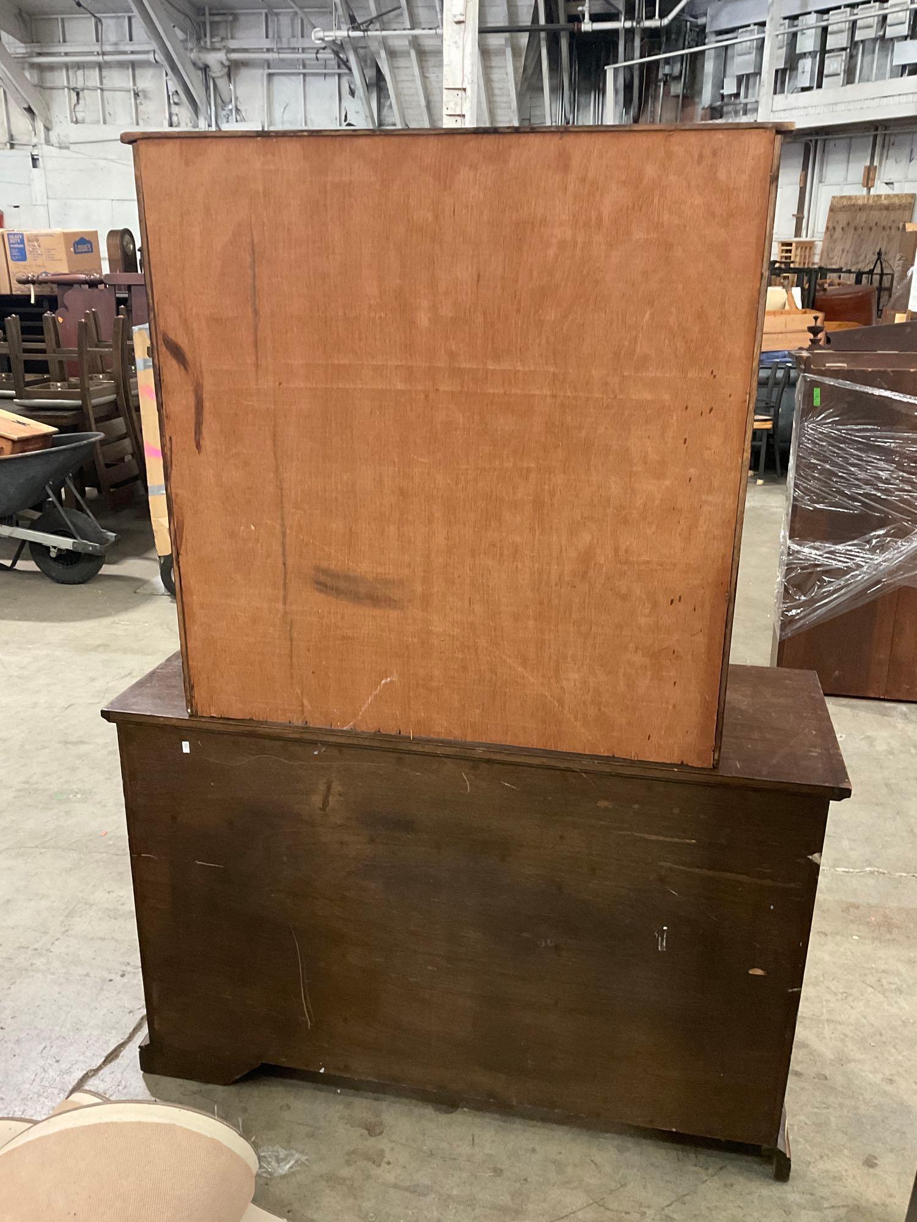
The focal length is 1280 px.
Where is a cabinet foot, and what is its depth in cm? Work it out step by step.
Position in the image: (193, 1064)
Edges: (139, 1057), (255, 1068)
Size in pixels = √((255 - 139)² + (1068 - 1057)²) = 117 px
Real size ≈ 24.4 cm
Distance from the camera = focal length · real size / size in pixels = 1280 · 24.4 / 117 = 266.9 cm
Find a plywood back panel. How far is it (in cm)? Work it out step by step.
Position in the image: (461, 425)
Edges: (368, 137), (563, 748)
Size in pixels = √((563 - 368)² + (748 - 137)²) = 641 px
Real size ≈ 106.3 cm
Distance from the camera = focal length · real size / size in pixels = 1280 · 106.3 / 641 = 212.3 cm
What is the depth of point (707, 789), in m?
2.263
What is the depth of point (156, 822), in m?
2.520
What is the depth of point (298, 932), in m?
2.529
